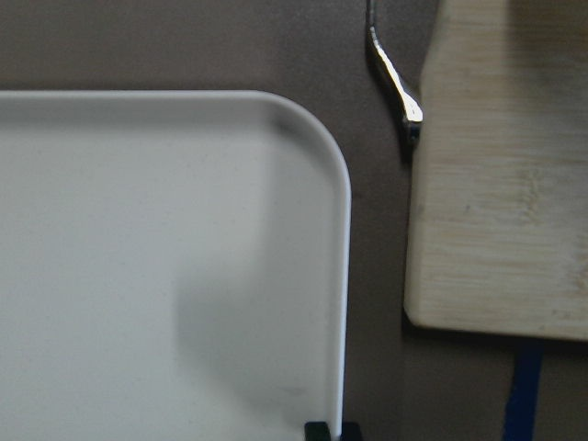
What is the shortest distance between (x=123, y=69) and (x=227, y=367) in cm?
11.8

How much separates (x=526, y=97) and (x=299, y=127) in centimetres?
7.1

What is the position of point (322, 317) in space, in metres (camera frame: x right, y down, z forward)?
(0.010, 0.036, 0.154)

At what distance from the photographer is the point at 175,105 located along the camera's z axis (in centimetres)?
15.2

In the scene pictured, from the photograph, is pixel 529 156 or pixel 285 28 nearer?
pixel 529 156

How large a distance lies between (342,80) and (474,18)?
0.146ft

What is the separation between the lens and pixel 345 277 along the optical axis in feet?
0.48

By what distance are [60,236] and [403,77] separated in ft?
0.46

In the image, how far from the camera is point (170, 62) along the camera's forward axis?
15.5cm

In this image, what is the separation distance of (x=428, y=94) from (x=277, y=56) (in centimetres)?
5.5

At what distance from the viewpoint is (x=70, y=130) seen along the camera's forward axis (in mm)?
160

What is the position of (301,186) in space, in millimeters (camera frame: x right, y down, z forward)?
(2, -12, 152)

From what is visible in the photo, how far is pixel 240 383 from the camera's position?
0.16 metres

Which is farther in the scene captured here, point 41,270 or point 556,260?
point 41,270

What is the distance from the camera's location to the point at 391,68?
141 mm

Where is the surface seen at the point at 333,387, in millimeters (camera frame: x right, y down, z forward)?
(14, 60, 152)

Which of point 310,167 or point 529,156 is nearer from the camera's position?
point 529,156

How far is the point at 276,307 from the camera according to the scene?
0.16 meters

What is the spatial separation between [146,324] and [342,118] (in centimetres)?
10.6

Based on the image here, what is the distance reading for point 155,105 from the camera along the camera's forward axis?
0.502 ft

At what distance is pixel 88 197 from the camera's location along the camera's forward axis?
16.1cm
